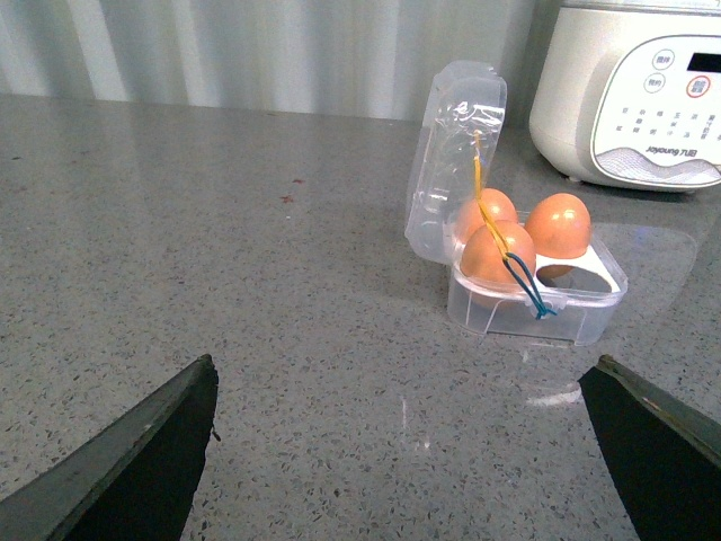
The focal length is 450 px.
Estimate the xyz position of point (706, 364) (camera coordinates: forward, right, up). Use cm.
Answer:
(25.7, 20.0, -5.0)

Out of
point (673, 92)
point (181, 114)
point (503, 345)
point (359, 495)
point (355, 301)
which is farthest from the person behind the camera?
point (181, 114)

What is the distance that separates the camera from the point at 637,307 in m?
0.303

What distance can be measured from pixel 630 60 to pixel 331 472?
0.434 meters

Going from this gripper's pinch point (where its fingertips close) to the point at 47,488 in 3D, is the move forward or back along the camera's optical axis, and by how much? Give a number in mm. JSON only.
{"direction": "back", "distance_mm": 39}

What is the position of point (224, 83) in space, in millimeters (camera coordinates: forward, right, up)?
(710, -215, 307)

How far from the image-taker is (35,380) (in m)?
0.220

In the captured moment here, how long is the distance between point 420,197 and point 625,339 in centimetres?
15.2

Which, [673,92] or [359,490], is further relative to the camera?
[673,92]

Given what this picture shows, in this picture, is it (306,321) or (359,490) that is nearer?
(359,490)

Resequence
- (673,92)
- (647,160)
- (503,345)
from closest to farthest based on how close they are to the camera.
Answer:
(503,345)
(673,92)
(647,160)

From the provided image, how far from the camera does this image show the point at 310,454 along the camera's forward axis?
0.634ft

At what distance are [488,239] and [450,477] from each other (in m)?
0.131

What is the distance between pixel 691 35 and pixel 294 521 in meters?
0.483

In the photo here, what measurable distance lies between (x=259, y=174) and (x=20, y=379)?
1.011 feet

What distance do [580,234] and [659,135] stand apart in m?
0.223

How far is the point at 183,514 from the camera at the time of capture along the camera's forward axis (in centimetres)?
8.5

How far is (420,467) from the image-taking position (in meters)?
0.190

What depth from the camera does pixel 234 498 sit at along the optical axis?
17.5 centimetres

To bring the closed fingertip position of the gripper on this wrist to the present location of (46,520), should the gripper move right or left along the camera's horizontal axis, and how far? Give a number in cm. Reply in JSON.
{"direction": "left", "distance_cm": 4.9}

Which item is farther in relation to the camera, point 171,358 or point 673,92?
point 673,92

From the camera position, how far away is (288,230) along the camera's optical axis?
370 mm

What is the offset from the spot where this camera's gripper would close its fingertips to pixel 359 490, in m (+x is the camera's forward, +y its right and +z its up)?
(0.079, -0.009, -0.065)

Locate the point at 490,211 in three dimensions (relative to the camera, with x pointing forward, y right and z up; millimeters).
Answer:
(283, 82, 42)

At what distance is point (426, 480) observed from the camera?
0.185 meters

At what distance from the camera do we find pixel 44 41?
688mm

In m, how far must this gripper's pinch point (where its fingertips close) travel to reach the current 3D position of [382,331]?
0.164
